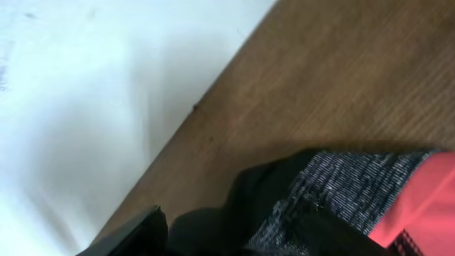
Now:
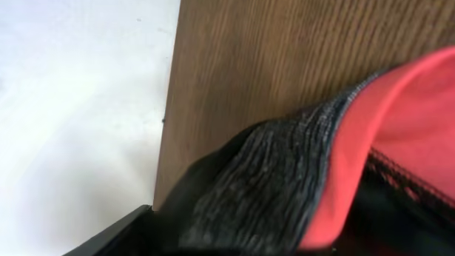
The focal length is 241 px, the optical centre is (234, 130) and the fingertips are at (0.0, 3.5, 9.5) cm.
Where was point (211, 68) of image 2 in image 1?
[269, 86]
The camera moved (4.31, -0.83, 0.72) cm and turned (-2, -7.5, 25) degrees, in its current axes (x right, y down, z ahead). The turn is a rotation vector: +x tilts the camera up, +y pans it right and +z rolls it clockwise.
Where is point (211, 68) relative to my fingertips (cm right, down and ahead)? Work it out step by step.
Match in image 1: (269, 86)
Lens distortion: small
With the camera's turn undone = (269, 86) rotated by (2, 7.5, -25) degrees = (277, 58)
Shift in x = 277 - 211 = 66 px
Pixels from centre = 277 - 234 = 43 px
Depth = (focal length * move right - pixels from centre * move ahead) / shift = (241 * 4.31 - 43 * 0.72) / 66 = (1038.71 - 30.96) / 66 = 1007.75 / 66 = 15.3 cm
Right of the camera = (x - centre x) * depth / focal length = (211 - 234) * 15.3 / 241 = -1.5 cm
Down from the camera = (y - centre y) * depth / focal length = (68 - 130) * 15.3 / 241 = -3.9 cm
From the fingertips = (right, down, depth) - fingertips = (-1.5, -3.9, 15.3) - (0.0, 3.5, 9.5) = (-1.5, -7.4, 5.8) cm
Between the fingers? no
